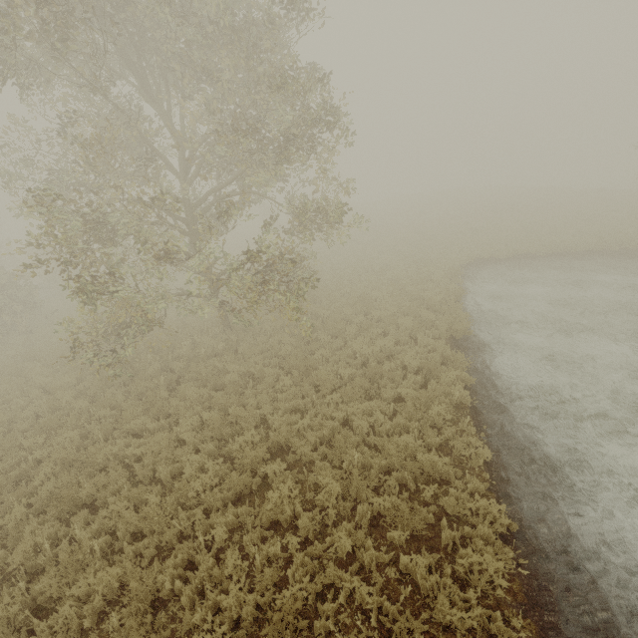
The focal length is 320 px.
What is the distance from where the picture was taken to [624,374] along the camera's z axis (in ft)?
29.9

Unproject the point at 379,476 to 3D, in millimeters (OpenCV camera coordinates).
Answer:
(1246, 3243, 6590)

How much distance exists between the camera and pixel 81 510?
6.95 meters

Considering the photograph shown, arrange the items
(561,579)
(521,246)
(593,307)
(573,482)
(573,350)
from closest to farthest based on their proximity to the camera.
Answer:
1. (561,579)
2. (573,482)
3. (573,350)
4. (593,307)
5. (521,246)

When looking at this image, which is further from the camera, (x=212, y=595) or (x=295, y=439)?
(x=295, y=439)

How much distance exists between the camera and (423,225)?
27.6 metres

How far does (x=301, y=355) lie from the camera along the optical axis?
11.0 metres

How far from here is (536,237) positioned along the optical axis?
65.8ft

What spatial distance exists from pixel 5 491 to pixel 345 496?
833 cm

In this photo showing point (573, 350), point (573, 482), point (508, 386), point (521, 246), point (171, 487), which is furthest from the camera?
point (521, 246)

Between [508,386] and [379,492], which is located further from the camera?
[508,386]

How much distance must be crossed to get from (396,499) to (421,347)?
5.86 m

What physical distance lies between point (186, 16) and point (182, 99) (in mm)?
2083

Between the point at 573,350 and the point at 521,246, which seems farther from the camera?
the point at 521,246

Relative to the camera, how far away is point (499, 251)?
1927 cm

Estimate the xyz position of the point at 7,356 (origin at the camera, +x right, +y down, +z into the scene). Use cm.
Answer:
(-1494, 179, 1530)

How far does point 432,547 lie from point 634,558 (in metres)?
3.18

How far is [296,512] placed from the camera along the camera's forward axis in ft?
20.7

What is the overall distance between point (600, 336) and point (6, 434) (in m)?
19.6

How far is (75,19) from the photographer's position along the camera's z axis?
23.6 feet

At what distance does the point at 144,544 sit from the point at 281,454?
319 cm

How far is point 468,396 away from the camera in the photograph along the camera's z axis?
28.5 feet
